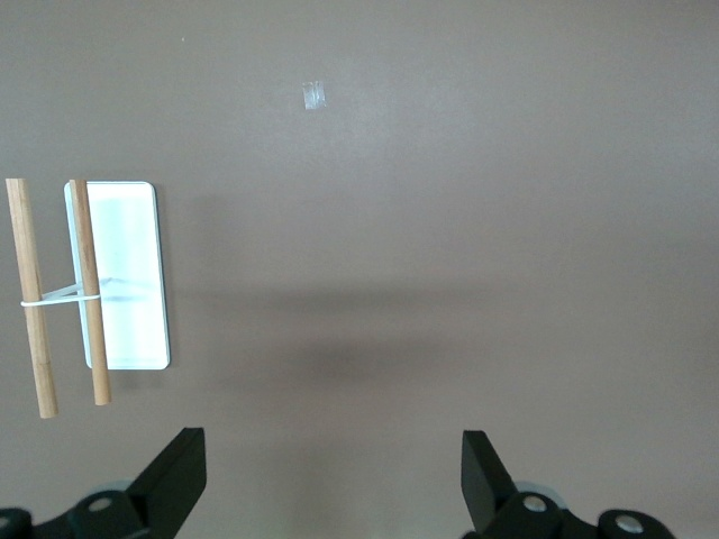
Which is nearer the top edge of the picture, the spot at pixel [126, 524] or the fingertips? the fingertips
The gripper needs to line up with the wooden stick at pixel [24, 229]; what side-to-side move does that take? left: 31.2 centimeters
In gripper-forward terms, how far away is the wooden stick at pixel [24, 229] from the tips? 25.3 centimeters
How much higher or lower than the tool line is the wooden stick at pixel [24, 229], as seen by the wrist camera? up: 8.3 centimeters
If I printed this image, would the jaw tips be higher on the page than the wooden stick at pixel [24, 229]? no
